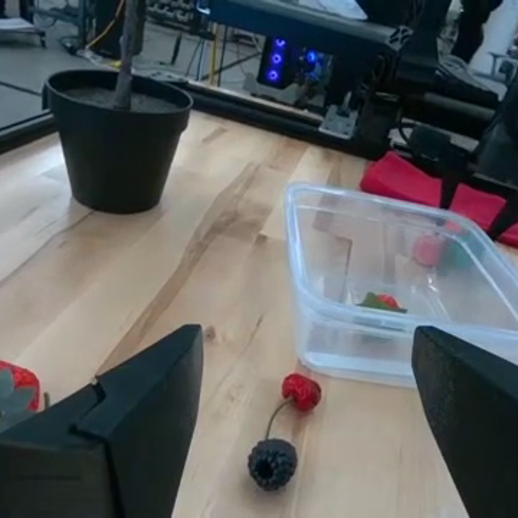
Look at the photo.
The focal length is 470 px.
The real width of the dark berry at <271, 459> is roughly 24 mm.
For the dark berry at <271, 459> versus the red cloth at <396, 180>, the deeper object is the red cloth.
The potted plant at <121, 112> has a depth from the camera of 353 mm.
